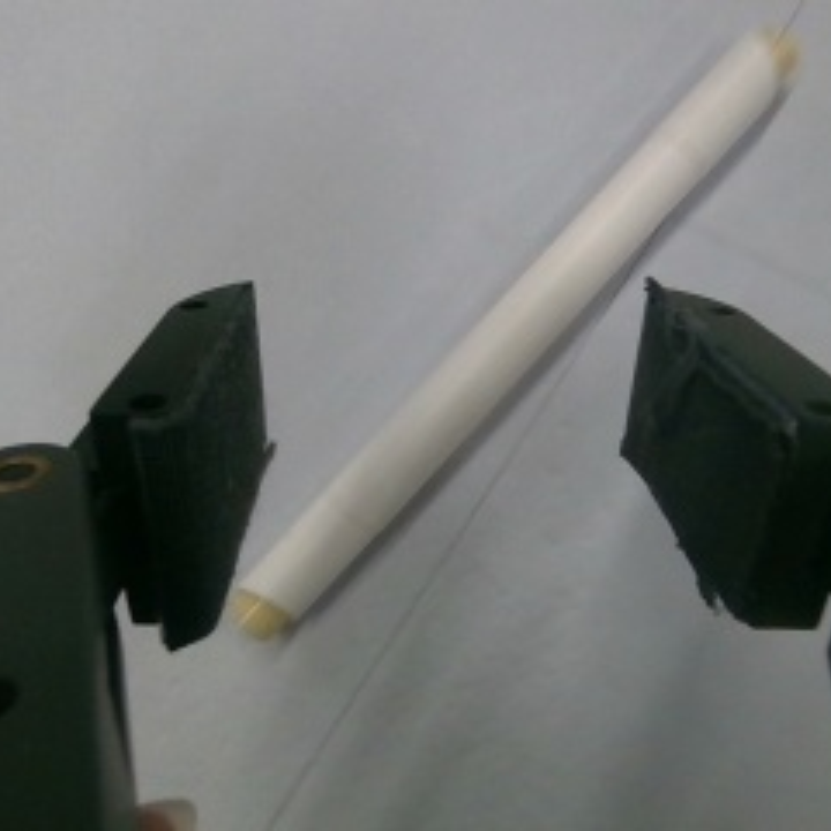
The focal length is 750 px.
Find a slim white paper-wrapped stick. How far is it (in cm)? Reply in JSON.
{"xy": [503, 347], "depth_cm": 13.8}
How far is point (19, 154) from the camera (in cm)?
18.0
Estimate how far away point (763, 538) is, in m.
0.081
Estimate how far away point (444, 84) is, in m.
0.160
